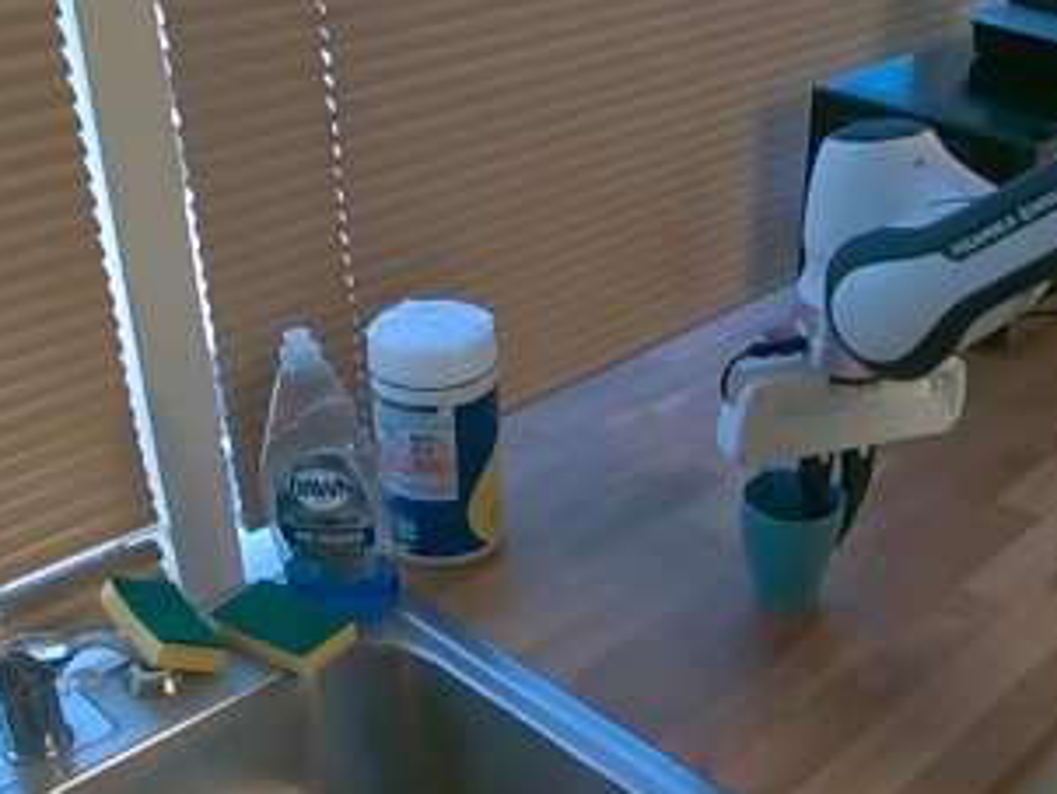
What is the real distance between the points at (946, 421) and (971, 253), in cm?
29.6
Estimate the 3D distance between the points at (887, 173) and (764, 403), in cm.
19.1
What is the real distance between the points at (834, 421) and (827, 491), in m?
0.07
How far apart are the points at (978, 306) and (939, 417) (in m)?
0.27
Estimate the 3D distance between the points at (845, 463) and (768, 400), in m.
0.11
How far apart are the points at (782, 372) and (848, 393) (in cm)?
6.4
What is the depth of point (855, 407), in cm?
107.5
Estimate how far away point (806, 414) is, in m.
1.06
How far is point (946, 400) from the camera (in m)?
1.10
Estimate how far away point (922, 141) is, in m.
0.95
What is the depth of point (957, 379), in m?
1.09
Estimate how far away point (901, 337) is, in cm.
87.7
